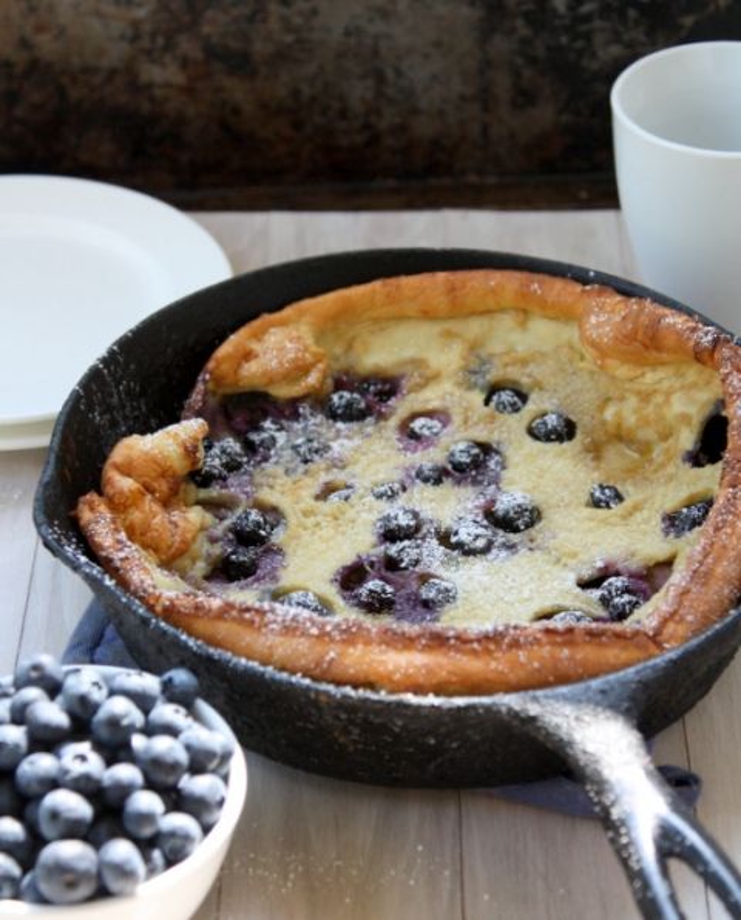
- Need the farther of the fresh blueberry at (67, 871) and the blue cloth napkin from the camera.
- The blue cloth napkin
- How wide is the fresh blueberry at (67, 871) from the gripper's point of view in cm?
- 1.8cm
